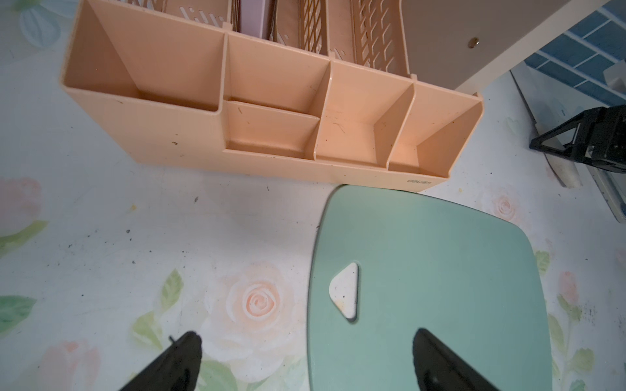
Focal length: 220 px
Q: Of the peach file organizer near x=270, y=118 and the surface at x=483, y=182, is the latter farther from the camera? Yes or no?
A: yes
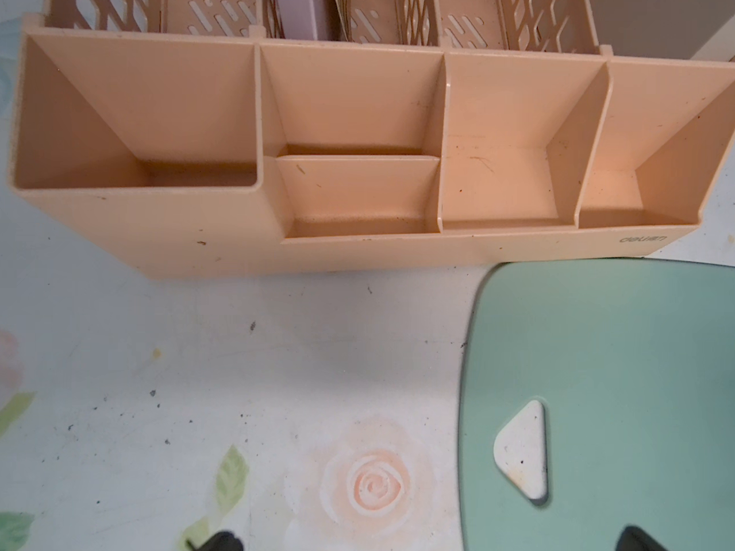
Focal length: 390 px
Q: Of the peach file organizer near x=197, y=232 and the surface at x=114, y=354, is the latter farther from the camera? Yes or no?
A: yes
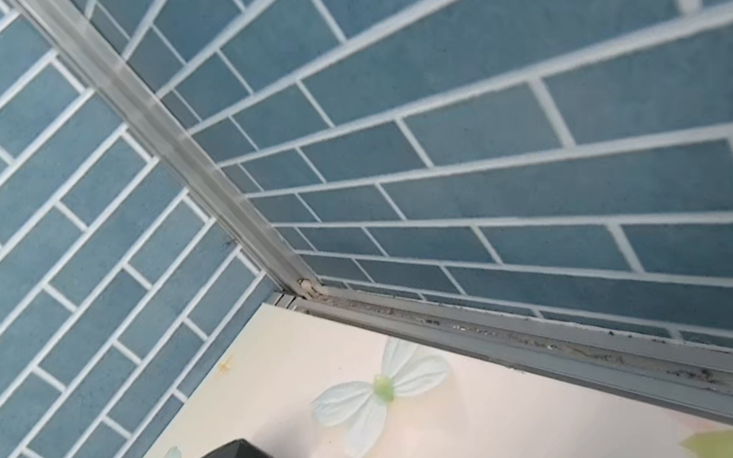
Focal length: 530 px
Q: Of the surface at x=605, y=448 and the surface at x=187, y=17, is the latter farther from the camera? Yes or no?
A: yes
